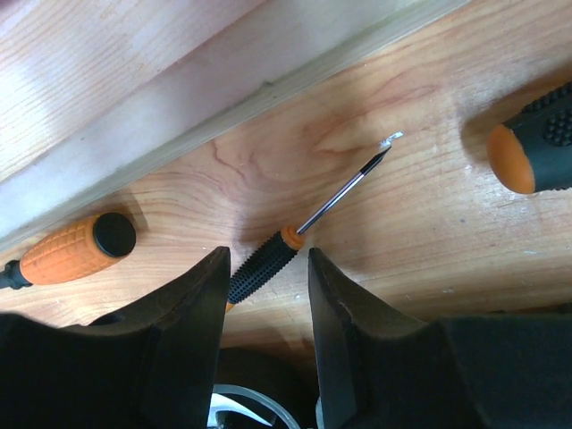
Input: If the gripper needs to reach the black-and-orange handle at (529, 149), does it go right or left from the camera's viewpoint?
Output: right
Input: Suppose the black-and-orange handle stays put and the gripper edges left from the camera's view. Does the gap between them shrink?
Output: no
